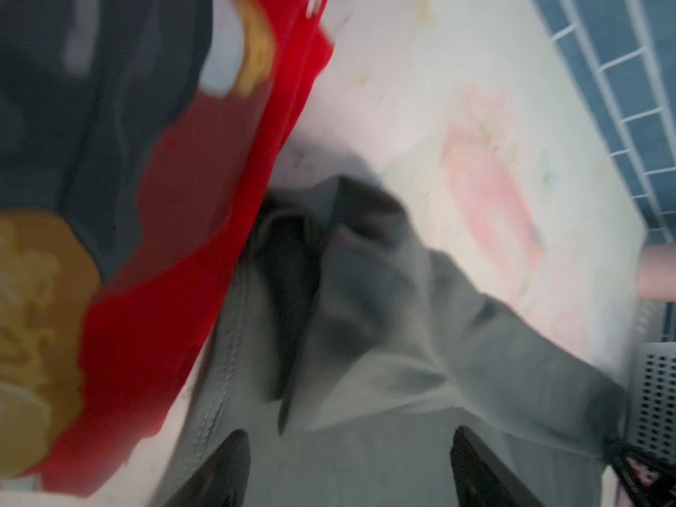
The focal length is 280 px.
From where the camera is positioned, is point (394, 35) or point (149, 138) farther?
point (394, 35)

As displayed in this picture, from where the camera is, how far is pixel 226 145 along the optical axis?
0.089 metres

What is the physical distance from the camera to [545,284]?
0.954ft

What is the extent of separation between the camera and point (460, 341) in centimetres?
20.8

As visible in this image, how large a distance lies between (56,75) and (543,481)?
448mm

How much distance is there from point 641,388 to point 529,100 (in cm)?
48.7

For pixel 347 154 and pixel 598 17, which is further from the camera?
pixel 598 17

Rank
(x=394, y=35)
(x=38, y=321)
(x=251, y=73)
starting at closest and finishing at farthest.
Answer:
(x=38, y=321) < (x=251, y=73) < (x=394, y=35)

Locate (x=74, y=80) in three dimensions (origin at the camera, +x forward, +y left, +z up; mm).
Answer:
(69, 59, 36)

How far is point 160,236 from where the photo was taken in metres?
0.080

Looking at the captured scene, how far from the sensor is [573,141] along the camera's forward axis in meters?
0.321

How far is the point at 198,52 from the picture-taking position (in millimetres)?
84

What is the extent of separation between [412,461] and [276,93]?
0.220 m

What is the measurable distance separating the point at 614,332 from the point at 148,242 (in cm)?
59.2

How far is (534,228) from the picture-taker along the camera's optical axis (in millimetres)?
277

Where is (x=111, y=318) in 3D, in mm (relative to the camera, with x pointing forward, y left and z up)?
(75, 58, -16)

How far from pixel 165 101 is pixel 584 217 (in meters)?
0.441

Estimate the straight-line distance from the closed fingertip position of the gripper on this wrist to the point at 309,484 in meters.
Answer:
0.084

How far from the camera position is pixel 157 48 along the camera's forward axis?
0.258ft

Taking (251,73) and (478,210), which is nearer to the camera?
(251,73)

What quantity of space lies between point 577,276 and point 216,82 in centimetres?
42.1

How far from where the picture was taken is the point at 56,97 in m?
0.068

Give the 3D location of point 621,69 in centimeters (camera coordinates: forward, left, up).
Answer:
(32.7, -32.5, 19.5)

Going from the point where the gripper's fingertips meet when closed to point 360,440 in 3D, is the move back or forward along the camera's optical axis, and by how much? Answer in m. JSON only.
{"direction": "forward", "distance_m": 0.074}

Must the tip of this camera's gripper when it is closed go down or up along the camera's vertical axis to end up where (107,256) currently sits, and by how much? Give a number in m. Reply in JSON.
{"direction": "up", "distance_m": 0.057}

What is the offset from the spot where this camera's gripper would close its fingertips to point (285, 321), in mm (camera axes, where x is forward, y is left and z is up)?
(51, 29, 26)

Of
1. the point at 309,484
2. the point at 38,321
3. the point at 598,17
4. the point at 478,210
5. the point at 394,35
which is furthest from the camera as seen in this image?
the point at 598,17
